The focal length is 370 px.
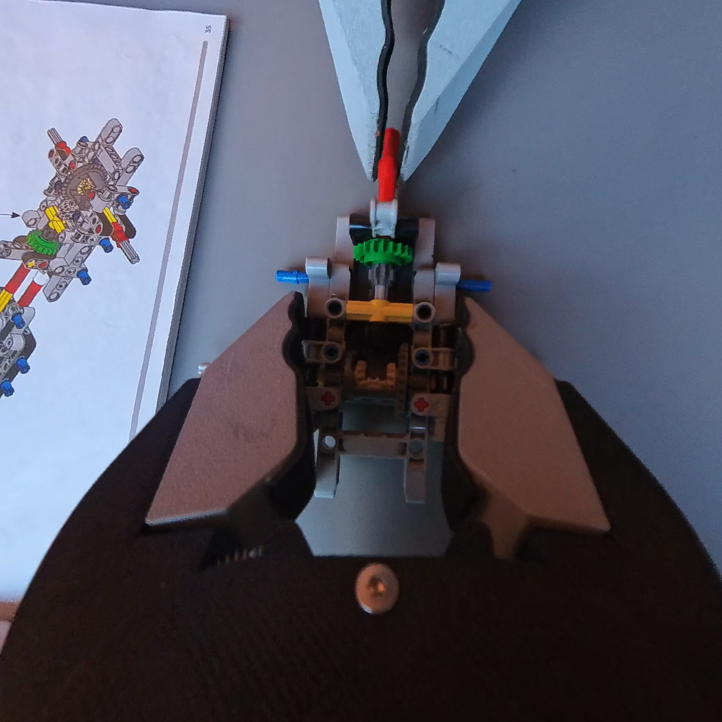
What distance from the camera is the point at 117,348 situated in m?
0.15

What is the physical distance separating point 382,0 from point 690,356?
176mm

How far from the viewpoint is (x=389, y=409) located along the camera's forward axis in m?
0.15

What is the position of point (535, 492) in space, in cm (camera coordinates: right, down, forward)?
(3.2, 2.3, 6.6)

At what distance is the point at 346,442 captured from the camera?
0.14 m

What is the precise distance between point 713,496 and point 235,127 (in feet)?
0.84

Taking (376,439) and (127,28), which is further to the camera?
(127,28)

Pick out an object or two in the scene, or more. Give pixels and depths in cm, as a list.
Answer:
- grey toy-brick gear assembly [379, 349]: 13.8 cm
- grey table [606, 227]: 15.2 cm
- red axle [388, 170]: 12.6 cm
- open instruction booklet [62, 227]: 15.9 cm
- green gear [381, 250]: 12.5 cm

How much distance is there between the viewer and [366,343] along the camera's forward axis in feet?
0.45

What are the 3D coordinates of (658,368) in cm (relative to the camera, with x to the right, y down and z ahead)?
(12.6, 0.3, 14.8)

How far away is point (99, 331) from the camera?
0.511 ft

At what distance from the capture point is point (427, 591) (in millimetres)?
52

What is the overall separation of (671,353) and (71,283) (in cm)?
25.3

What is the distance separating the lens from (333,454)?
0.13 meters

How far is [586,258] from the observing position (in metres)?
0.15

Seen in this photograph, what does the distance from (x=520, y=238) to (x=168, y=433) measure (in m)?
0.15

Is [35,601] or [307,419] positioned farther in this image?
[307,419]
